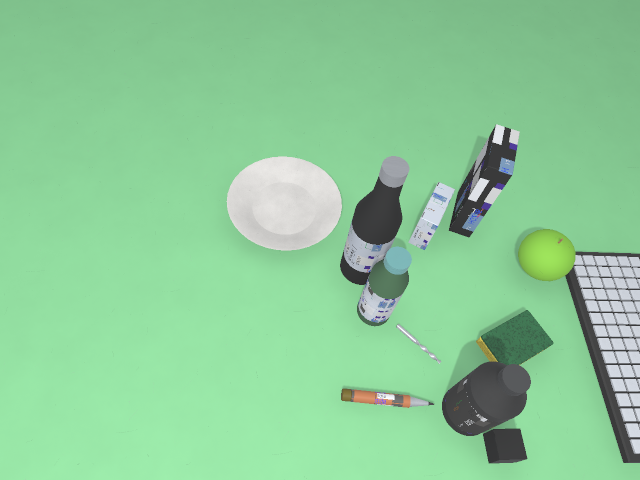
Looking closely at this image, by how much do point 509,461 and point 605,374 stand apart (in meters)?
0.19

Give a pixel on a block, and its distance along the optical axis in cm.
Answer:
(504,446), 58.2 cm

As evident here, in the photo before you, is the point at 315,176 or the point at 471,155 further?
the point at 471,155

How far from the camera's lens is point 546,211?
2.678 feet

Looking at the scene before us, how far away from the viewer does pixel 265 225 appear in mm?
744

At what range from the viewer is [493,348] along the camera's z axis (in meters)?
0.66

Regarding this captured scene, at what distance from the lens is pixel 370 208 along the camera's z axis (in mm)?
579

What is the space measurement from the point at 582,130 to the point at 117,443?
0.93m

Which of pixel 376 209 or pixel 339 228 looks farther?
pixel 339 228

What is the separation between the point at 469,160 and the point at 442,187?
0.16 metres

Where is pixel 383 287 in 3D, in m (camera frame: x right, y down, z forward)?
(0.076, 0.057, 0.587)

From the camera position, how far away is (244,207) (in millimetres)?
750

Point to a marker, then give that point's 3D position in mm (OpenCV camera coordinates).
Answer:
(381, 398), at (77, 199, 616)

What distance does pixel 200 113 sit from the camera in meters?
0.85

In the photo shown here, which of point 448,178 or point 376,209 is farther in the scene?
point 448,178

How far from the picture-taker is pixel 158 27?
0.96 meters

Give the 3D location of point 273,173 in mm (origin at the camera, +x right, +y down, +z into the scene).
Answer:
(-75, -107, 788)

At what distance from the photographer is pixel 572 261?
69.9 centimetres

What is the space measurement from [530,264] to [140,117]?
0.67 meters
